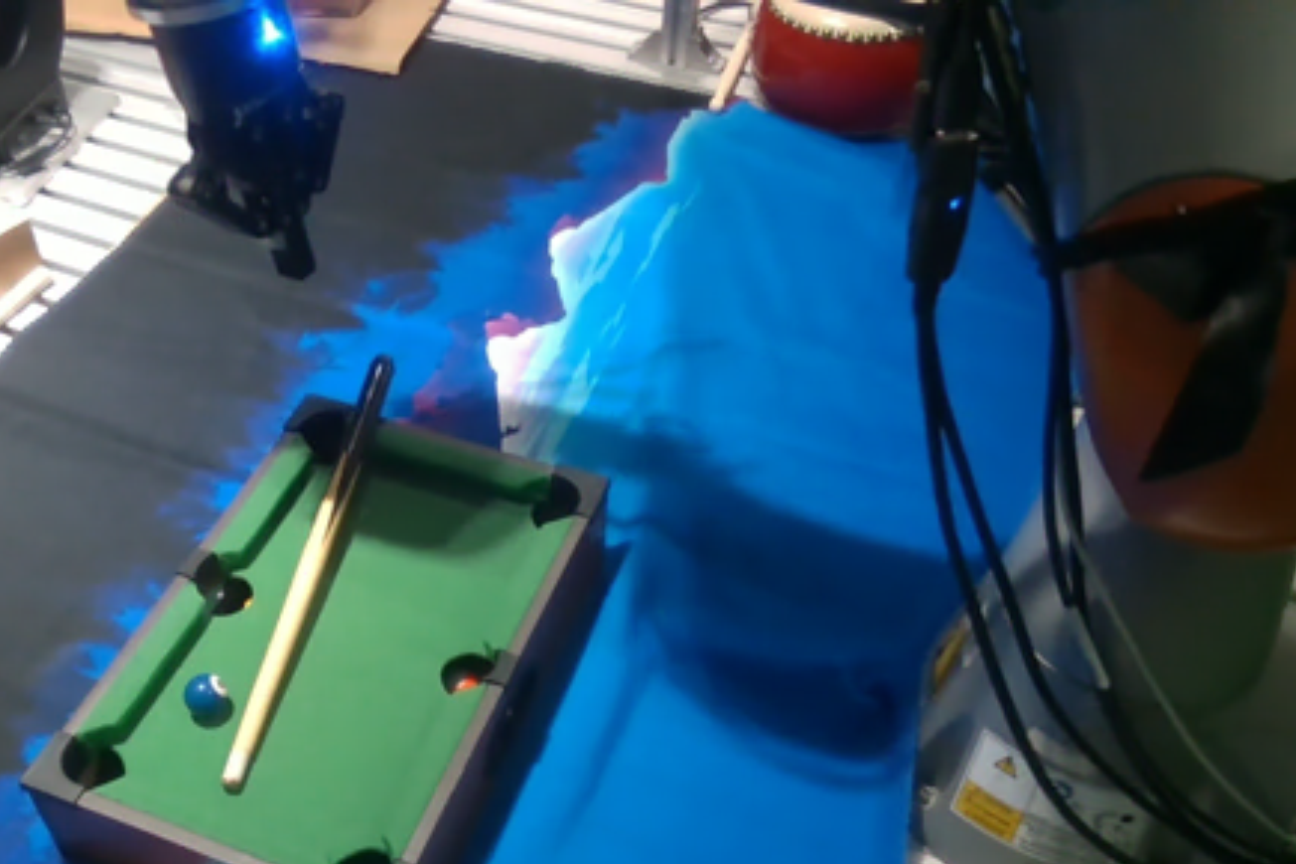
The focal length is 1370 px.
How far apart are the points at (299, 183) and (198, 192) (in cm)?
7.5
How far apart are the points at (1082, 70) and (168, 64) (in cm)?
45.6
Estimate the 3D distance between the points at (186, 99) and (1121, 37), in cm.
46.5
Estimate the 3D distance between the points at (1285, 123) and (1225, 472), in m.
0.12
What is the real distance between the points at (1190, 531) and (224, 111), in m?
0.52
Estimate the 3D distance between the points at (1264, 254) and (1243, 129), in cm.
4.2
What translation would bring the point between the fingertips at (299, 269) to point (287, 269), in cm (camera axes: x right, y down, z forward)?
-0.5, 0.3, -1.6
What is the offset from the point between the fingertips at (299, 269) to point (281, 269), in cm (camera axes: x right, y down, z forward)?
-0.8, 0.4, -1.9
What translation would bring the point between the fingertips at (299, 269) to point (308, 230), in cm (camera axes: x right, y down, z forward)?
0.8, -1.9, -2.0
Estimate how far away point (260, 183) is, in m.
0.77
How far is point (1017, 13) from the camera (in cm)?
50.5
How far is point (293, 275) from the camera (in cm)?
82.9
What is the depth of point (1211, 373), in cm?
47.7
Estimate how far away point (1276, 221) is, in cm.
45.5
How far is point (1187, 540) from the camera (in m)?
0.51
